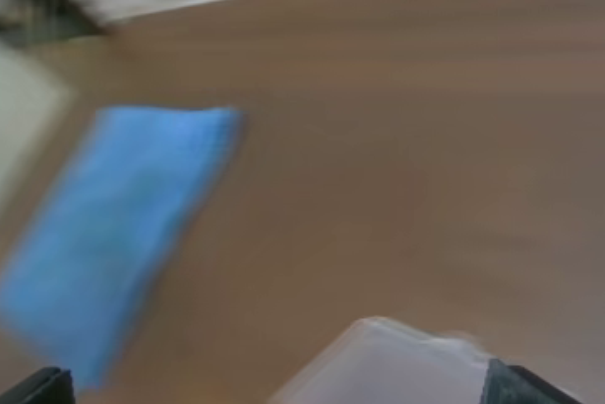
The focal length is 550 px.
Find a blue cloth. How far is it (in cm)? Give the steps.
Location: (133, 186)
Endpoints: (38, 352), (172, 111)
Apparent size = √((172 − 38)² + (352 − 111)²) = 276 px
Actual size ≈ 31.2 cm
Depth = focal length × actual size / apparent size = 550 × 31.2 / 276 = 62.2 cm
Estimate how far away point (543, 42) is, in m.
0.388
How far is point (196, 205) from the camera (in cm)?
54.9
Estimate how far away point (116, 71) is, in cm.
86.0
